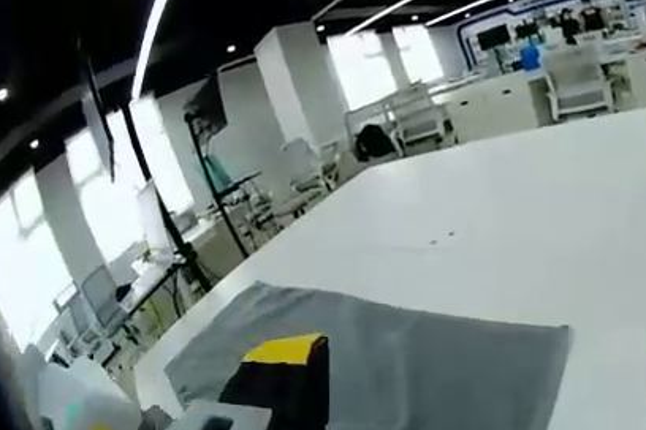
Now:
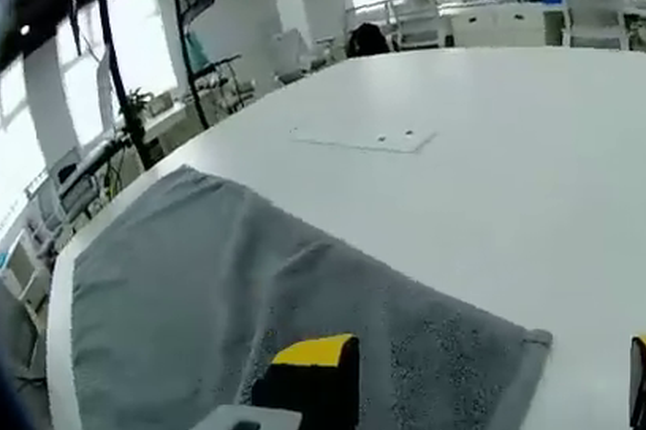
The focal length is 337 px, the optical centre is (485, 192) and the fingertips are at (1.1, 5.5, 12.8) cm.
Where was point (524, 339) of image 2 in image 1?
[553, 337]
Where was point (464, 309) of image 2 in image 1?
[508, 327]
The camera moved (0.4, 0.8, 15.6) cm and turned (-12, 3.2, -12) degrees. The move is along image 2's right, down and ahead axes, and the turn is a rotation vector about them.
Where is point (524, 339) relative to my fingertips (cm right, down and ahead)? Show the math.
Same point in image 1: (553, 337)
Lens distortion: too large to triangulate
Depth by eye ≈ 16.5 cm
Right of the camera ≈ 2.1 cm
Down from the camera ≈ 7.8 cm
From the fingertips = (right, down, depth) - fingertips = (2.1, 7.8, 16.5) - (1.1, 5.5, 12.8) = (1.0, 2.3, 3.7) cm
Between the fingers? no
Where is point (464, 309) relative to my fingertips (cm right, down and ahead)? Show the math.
Same point in image 1: (508, 327)
Lens distortion: too large to triangulate
Depth by eye ≈ 18.5 cm
Right of the camera ≈ -1.2 cm
Down from the camera ≈ 6.7 cm
From the fingertips = (right, down, depth) - fingertips = (-1.2, 6.7, 18.5) - (1.1, 5.5, 12.8) = (-2.3, 1.2, 5.7) cm
Between the fingers? no
